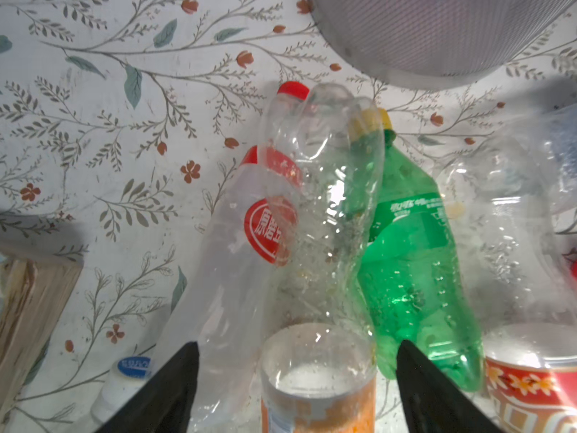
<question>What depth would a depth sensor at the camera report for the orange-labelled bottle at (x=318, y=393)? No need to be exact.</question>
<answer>10 centimeters.</answer>
